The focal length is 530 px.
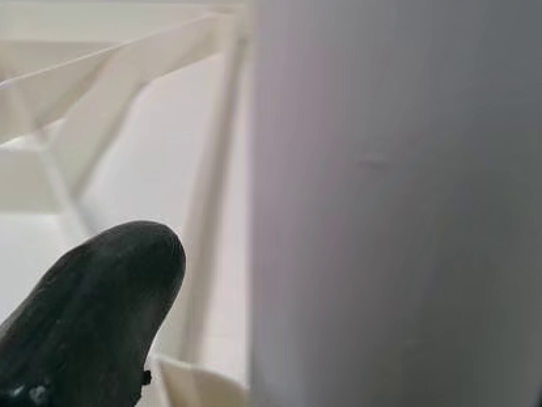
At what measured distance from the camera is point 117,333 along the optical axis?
7.3 cm

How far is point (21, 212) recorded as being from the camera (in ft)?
0.65

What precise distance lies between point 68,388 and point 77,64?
11.02 inches

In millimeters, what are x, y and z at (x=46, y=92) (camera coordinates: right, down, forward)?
(-119, -59, 279)

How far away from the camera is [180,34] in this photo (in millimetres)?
364

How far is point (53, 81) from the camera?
28.9cm

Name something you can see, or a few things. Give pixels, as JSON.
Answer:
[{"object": "leg", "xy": [444, 181]}]

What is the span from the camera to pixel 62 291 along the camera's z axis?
7.0cm

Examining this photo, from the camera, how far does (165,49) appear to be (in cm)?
34.6

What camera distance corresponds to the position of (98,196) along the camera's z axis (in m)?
0.20

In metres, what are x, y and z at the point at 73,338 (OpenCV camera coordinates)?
(-0.024, 0.016, 0.065)

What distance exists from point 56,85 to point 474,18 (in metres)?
0.28

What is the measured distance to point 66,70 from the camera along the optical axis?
299mm
